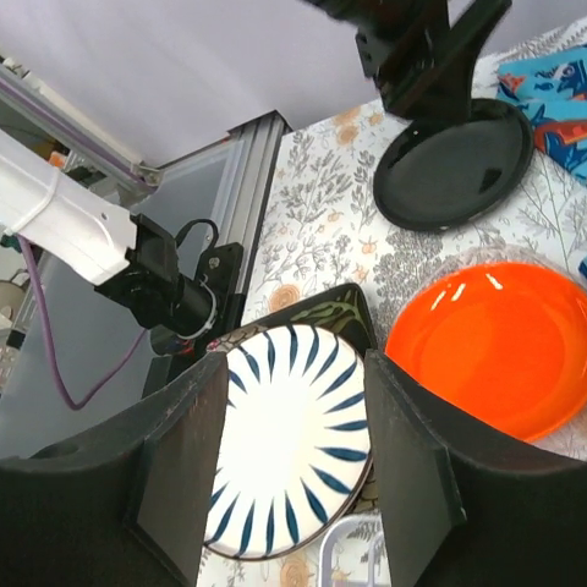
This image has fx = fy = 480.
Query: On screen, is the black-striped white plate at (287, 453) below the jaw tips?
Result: Yes
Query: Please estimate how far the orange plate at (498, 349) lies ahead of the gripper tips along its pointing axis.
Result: About 11.6cm
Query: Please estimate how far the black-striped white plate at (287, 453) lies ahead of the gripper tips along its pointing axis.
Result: About 7.5cm
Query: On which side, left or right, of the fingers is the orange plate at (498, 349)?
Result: Right
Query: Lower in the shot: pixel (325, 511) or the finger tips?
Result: Pixel (325, 511)
